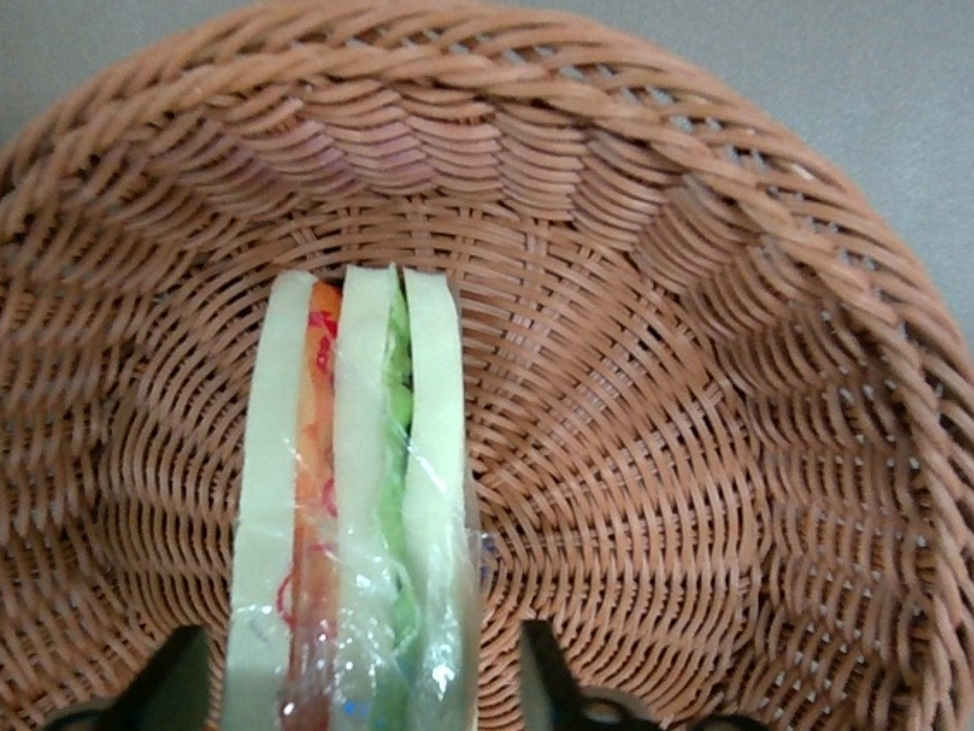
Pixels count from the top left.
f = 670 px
Prompt: The distance from the gripper fingertips to the reddish-brown wicker basket @ (728,395) is what? (in inches) A rough figure will do.
Response: 4

Prompt: In gripper coordinates, how is the sandwich @ (350,571) offset from the fingertips? (in inches) A rough figure will do.
Response: 0 to the left, 1 up and 1 back

